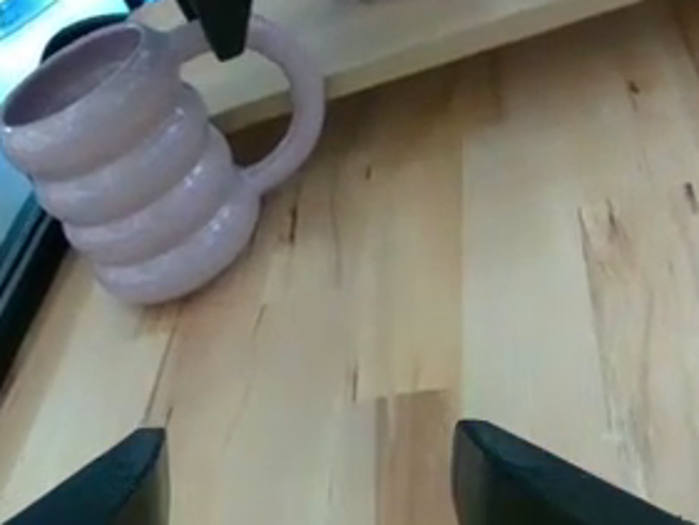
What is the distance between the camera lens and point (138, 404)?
1.083 ft

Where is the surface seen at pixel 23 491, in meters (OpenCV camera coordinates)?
(-0.135, 0.095, 0.314)

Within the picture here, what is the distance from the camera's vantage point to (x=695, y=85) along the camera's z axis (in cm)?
35.1

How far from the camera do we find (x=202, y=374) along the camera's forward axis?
0.33 metres

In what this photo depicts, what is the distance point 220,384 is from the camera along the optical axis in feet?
1.05

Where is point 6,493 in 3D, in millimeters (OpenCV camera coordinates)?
(-144, 97, 316)

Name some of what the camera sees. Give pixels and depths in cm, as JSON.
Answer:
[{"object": "ribbed lavender mug", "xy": [120, 182], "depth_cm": 32.5}]

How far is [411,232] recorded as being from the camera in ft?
1.15

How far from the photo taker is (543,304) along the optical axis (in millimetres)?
293

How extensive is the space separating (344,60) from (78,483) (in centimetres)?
32.5

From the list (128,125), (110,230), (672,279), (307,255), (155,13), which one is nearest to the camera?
(672,279)

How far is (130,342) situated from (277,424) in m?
0.10

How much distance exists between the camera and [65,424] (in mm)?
337

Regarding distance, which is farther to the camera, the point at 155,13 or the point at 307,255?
the point at 155,13

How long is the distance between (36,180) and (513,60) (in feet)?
0.78

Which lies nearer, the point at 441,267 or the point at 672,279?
the point at 672,279

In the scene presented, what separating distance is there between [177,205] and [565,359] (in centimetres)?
16.8

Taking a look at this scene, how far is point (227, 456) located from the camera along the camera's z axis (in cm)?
29.0
